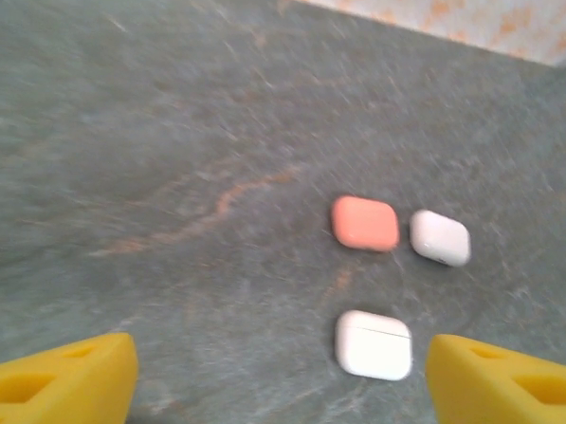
Input: For this image, determine the depth of pixel <115, 64>.
Output: 308 millimetres
Input: Checking: how far is pixel <179, 4> from my camera right now?
Output: 368 millimetres
Input: how far is it pixel <179, 4> to pixel <459, 19>
Output: 416 millimetres
Input: how far is pixel <252, 266> from pixel <141, 290> in real life
Output: 79 millimetres
Input: Which lies at a shorter distance from the camera: pixel <106, 186> or pixel <459, 19>?
Output: pixel <106, 186>
Input: From the camera, how far is pixel <141, 290>?
Output: 240 millimetres
